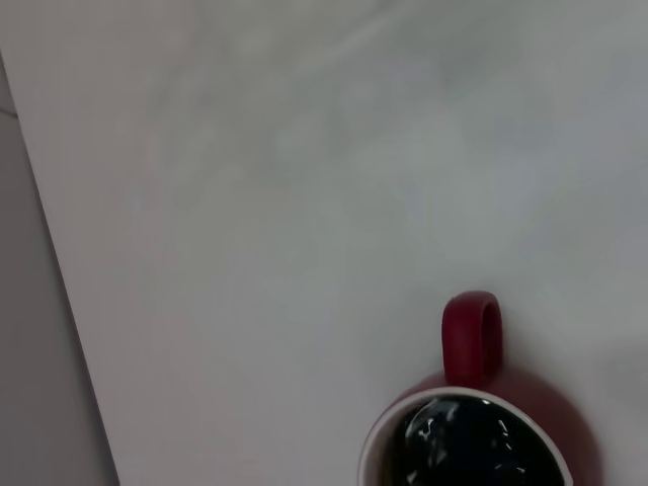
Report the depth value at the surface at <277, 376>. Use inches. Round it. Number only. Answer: 14
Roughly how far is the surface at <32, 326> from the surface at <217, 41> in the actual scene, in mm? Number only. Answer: 224
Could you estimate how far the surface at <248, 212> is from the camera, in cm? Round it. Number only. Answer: 39
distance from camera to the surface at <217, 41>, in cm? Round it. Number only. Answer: 42
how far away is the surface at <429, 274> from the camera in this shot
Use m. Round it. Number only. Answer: 0.33
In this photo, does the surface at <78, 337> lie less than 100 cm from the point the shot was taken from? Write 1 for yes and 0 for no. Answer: 1
